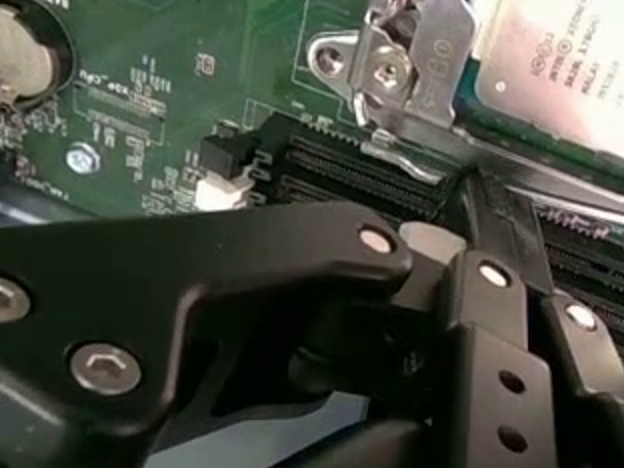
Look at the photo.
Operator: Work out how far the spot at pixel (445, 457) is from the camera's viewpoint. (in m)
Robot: About 0.079 m from the camera.
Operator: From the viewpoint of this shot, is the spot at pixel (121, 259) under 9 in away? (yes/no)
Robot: Yes.
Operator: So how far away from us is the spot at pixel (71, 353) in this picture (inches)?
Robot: Close to 3.0 in.
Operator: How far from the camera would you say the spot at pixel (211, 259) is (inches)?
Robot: Close to 3.8 in.
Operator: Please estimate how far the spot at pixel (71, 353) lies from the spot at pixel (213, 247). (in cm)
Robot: Around 2.7 cm, point to point.
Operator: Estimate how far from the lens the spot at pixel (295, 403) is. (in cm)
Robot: The depth is 11.7 cm.
